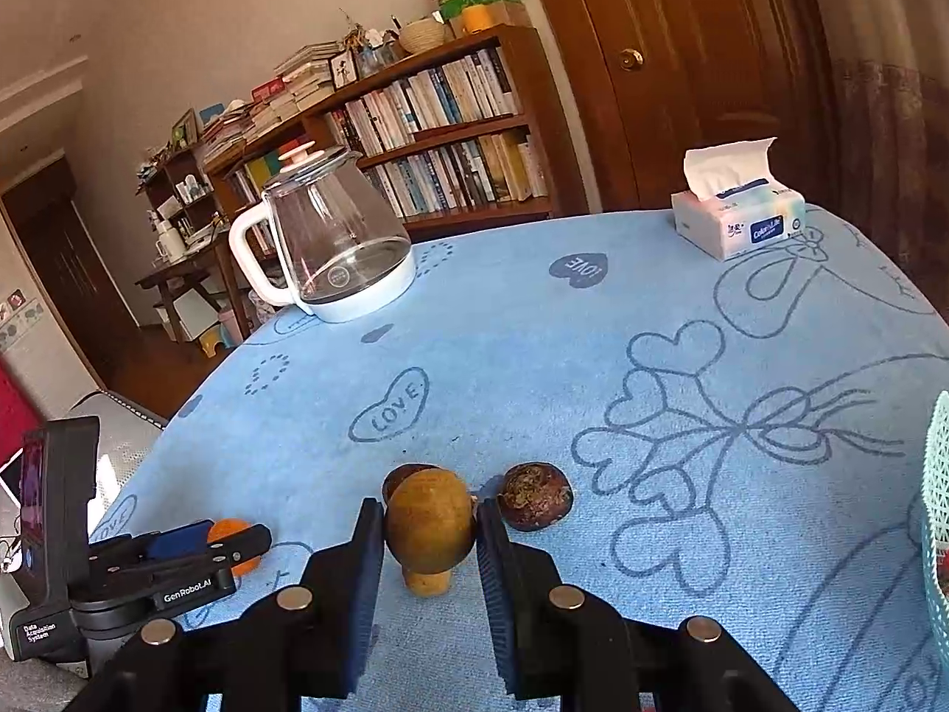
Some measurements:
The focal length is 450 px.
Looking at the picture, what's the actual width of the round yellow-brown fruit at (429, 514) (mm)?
~22 mm

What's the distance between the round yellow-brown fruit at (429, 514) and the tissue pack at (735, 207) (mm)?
~410 mm

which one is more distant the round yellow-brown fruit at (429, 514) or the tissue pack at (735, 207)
The tissue pack

